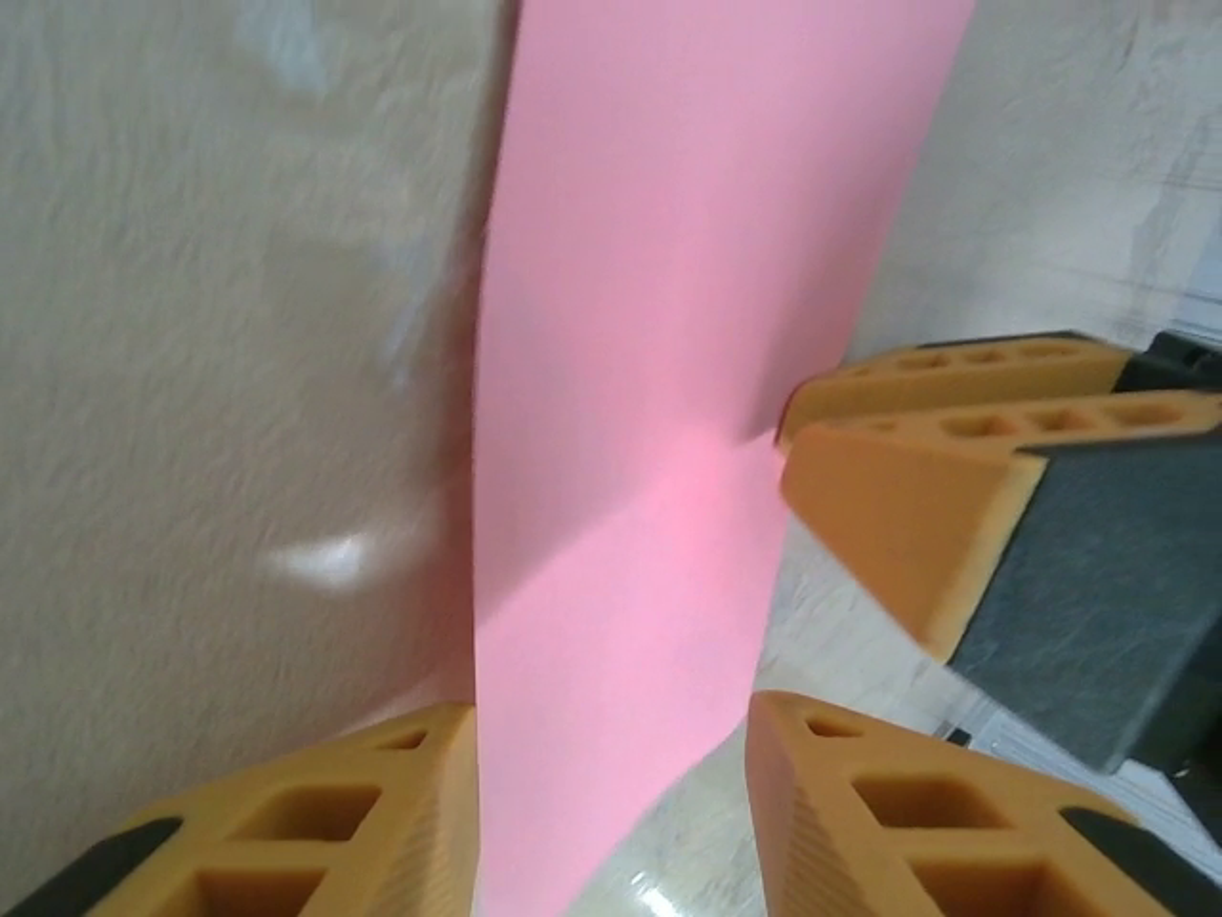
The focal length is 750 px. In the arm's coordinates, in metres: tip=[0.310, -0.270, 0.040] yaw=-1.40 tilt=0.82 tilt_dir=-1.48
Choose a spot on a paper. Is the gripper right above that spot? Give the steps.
Paper: pixel (669, 383)
Where the gripper would land: (489, 634)
Gap right in the picture ≈ 0.037 m
Gap up in the picture ≈ 0.028 m
Picture right, in the arm's axes = (cos(yaw), sin(yaw)) = (cos(-1.40), sin(-1.40)) = (0.170, -0.985)
Picture up, in the arm's axes = (-sin(yaw), cos(yaw)) = (0.985, 0.170)
Move = gap right * picture right + gap up * picture up = 0.037 * (0.170, -0.985) + 0.028 * (0.985, 0.170) = (0.034, -0.032) m
New position = tip + move = (0.310, -0.270) + (0.034, -0.032) = (0.344, -0.302) m
Distance to move = sqrt(0.034^2 + (-0.032)^2) = 0.047 m
Lined up (within 0.02 m)? 0.047 >= 0.02, so no
